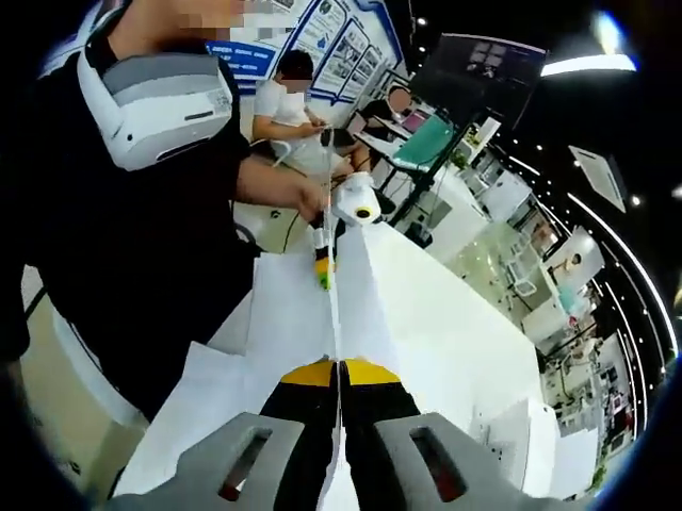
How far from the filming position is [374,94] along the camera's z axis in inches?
154.41

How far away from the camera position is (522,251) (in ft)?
8.647

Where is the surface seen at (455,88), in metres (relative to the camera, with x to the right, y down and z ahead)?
(0.446, -0.655, 0.588)

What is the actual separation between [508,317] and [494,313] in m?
2.751

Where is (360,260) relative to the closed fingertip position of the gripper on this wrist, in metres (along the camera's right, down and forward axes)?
(0.021, -0.053, 0.213)

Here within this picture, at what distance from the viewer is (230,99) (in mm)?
206

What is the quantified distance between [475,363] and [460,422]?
0.627ft

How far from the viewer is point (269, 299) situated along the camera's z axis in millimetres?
358

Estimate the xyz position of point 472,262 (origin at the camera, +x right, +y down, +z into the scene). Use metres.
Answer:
(2.092, 0.053, 3.092)

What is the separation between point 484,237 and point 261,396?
5203mm

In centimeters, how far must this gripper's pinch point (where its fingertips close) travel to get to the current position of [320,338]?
24.3

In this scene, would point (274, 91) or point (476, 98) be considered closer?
point (476, 98)

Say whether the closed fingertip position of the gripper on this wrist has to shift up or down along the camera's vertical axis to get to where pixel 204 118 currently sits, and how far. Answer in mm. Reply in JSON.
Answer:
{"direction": "up", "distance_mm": 208}

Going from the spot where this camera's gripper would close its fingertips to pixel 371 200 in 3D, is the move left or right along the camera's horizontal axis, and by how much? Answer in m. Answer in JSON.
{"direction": "right", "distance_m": 0.041}

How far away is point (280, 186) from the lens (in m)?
0.429

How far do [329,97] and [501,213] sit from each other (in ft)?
9.041

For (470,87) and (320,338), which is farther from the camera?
(470,87)

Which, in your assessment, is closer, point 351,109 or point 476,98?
point 476,98

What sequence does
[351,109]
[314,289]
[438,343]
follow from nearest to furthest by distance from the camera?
[314,289]
[438,343]
[351,109]

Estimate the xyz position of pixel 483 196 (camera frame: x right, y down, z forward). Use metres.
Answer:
(1.977, -0.864, 2.546)

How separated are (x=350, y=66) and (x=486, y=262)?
154.10 inches

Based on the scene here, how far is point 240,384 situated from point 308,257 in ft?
0.881

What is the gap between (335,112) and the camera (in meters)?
3.204

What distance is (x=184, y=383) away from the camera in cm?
20.8

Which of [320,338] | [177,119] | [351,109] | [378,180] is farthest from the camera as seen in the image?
[351,109]

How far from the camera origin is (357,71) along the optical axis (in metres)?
2.653

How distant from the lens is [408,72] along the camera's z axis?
3616 millimetres
